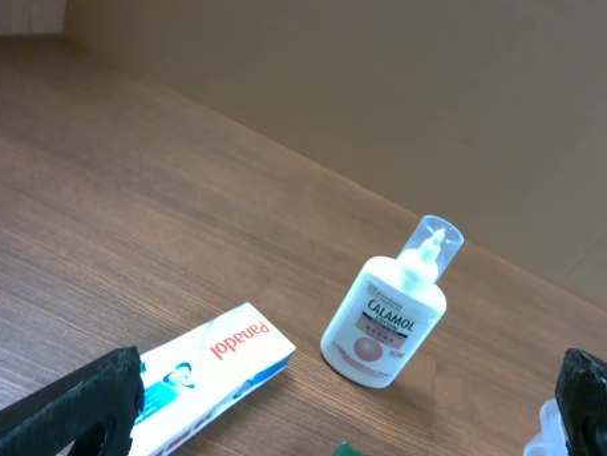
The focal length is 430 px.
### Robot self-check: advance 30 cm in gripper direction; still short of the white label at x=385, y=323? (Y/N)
N

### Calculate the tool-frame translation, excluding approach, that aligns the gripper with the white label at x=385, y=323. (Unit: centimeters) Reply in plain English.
The in-plane displacement from the gripper axis to the white label at x=385, y=323 amounts to 2.2 cm to the right and 12.0 cm down.

